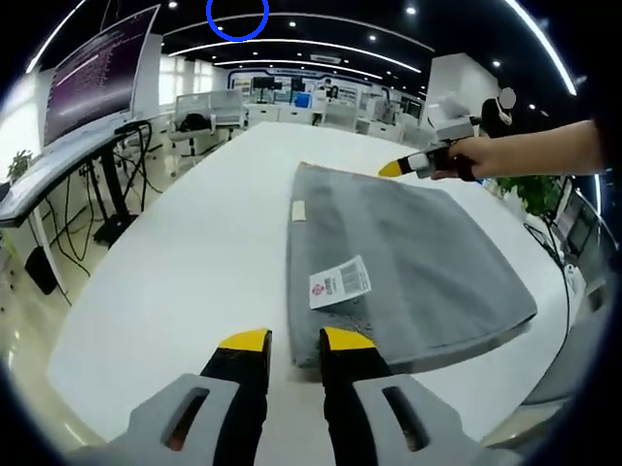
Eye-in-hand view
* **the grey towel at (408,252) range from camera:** 8.6 inches
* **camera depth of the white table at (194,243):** 7.5 inches
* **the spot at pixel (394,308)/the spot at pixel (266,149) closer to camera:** the spot at pixel (394,308)
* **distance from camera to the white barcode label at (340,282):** 5.8 inches
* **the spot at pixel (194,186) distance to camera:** 11.4 inches
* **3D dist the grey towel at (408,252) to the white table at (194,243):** 9.3 inches
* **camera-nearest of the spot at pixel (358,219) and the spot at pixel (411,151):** the spot at pixel (358,219)
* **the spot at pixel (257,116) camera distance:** 91.6 inches
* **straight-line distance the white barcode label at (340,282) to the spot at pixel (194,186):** 10.7 inches
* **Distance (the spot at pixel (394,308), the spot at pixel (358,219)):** 5.2 inches
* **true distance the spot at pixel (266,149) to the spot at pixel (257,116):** 92.5 inches
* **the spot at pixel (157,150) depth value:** 109.9 inches
